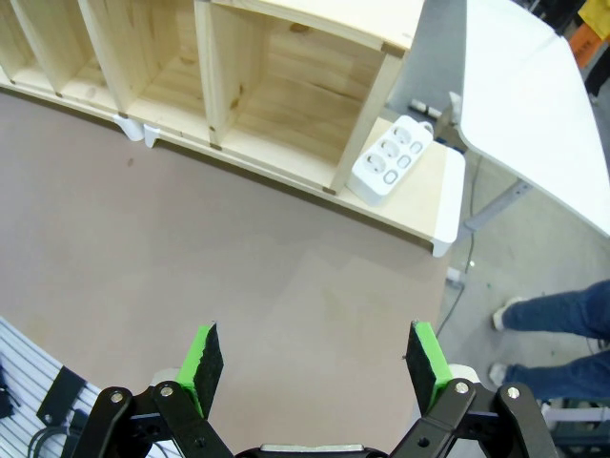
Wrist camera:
Measured side to side, is the white power strip located at <390, 169> larger than 20 centimeters? Yes or no?
Answer:
no
How far back from the lens is the white power strip located at <390, 169>? Reply in plain English.
Answer:
The depth of the white power strip located at <390, 169> is 51.7 centimeters.
